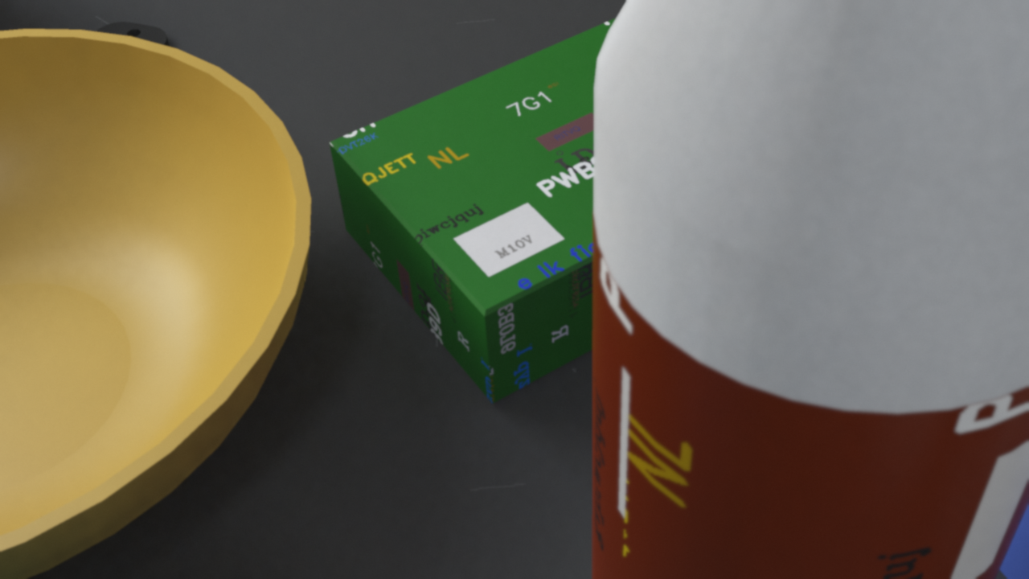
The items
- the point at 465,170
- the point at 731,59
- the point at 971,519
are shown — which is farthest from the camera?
the point at 465,170

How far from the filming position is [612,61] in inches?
5.25

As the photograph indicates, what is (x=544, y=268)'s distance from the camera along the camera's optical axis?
0.849ft

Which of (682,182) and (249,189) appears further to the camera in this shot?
(249,189)

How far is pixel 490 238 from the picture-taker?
0.871 feet

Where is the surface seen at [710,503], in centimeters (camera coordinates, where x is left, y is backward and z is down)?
(-2.3, -14.9, 2.5)

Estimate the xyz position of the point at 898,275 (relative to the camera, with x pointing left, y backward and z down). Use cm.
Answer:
(-3.5, -11.5, -0.1)

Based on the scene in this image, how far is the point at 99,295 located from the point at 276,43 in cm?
10.6

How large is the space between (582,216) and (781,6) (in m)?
0.16

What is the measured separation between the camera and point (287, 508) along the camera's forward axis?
256 millimetres

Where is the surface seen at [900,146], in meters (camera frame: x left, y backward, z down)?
(-0.034, -0.110, -0.012)

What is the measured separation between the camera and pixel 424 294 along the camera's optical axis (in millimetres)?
279

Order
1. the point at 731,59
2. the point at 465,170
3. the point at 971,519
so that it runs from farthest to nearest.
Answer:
the point at 465,170
the point at 971,519
the point at 731,59

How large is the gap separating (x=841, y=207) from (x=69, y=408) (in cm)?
20.3

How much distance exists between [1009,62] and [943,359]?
0.098ft

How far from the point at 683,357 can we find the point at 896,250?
0.096 ft

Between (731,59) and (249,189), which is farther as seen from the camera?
(249,189)

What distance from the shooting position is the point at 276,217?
0.898 feet

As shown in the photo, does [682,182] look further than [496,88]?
No

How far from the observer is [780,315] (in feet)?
0.40

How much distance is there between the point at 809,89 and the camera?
11.1 centimetres

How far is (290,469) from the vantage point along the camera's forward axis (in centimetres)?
26.3
